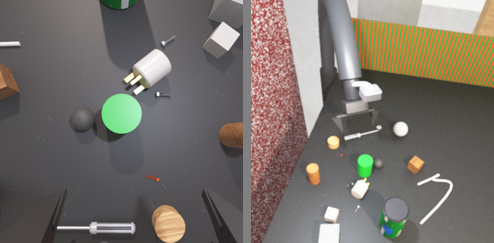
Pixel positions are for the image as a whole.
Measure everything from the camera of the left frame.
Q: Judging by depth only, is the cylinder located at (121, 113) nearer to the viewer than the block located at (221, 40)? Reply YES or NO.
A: YES
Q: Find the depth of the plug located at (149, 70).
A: It's roughly 27.1 cm from the lens.
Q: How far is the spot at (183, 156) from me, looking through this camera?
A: I'd say 30.6 cm.
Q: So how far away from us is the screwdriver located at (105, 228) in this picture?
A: Looks like 28.1 cm.
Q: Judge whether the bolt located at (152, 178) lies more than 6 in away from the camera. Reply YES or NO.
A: YES
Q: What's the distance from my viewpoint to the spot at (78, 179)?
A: I'd say 29.9 cm.
